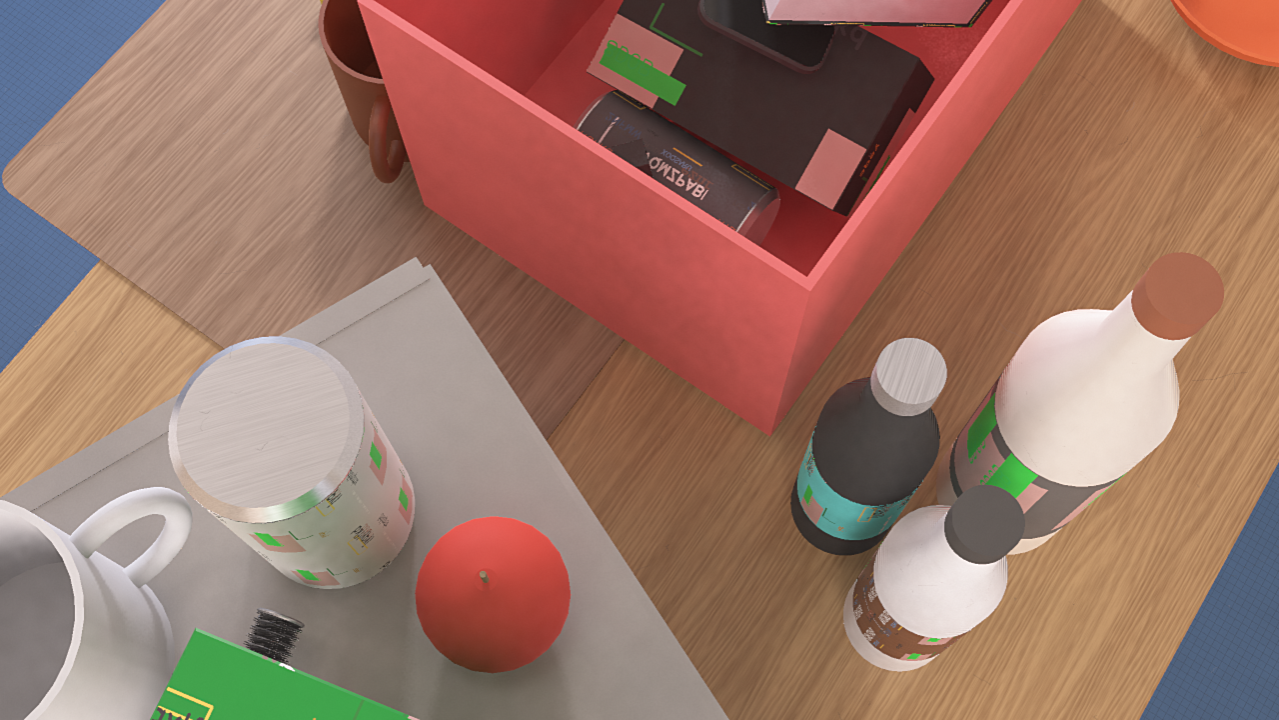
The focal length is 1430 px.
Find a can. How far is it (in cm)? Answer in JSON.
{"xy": [293, 461], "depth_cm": 47.4}
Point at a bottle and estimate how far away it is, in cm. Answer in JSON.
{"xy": [870, 450], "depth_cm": 66.3}
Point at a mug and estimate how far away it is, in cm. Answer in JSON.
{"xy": [108, 614], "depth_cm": 50.4}
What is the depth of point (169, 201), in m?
0.893
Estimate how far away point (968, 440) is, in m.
0.745
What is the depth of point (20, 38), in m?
1.781
